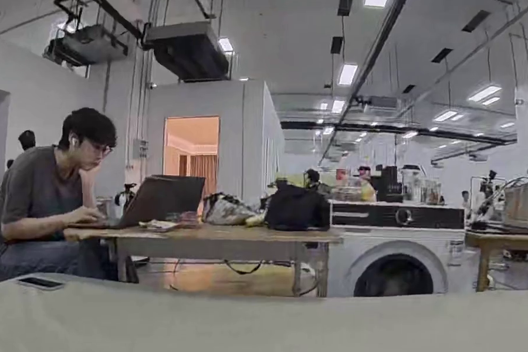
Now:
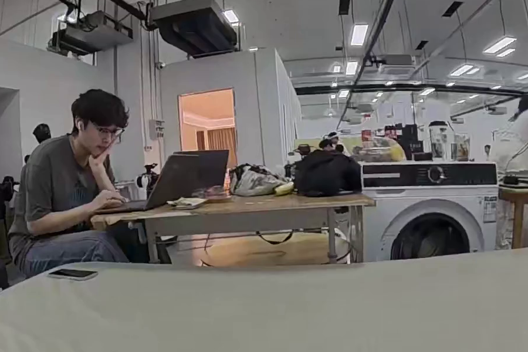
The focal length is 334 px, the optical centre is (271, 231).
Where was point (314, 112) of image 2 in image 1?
[297, 147]
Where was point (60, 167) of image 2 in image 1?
[42, 176]
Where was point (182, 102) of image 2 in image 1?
[168, 124]
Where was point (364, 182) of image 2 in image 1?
[333, 219]
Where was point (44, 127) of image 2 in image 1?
[29, 134]
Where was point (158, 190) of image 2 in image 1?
[132, 210]
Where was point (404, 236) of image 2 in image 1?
[370, 275]
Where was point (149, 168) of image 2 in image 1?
[128, 187]
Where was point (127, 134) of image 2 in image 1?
[113, 152]
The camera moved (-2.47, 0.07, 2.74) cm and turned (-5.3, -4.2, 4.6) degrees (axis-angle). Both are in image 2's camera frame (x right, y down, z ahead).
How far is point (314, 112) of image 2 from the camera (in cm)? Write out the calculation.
In image 1: (297, 147)
Lens distortion: too large to triangulate
Depth ~ 756.1 cm
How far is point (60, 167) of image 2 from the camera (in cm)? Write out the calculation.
In image 1: (42, 176)
Lens distortion: too large to triangulate
Depth ~ 117.6 cm
